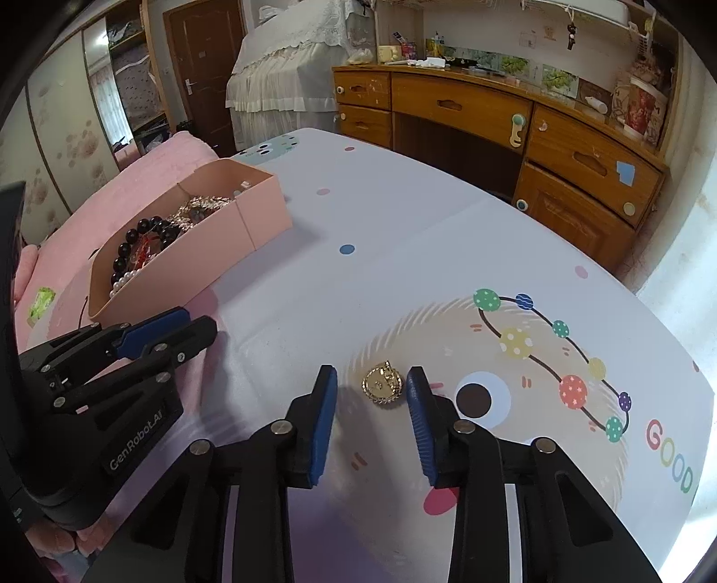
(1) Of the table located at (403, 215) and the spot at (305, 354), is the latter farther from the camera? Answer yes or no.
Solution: no
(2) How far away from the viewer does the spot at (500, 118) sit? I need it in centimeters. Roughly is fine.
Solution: 52 centimeters
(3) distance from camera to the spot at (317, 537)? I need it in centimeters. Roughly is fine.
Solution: 9 centimeters
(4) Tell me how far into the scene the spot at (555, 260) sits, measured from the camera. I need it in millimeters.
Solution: 177 millimeters
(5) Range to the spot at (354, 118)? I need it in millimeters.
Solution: 948 millimeters
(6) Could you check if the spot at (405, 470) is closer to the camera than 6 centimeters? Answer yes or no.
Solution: no
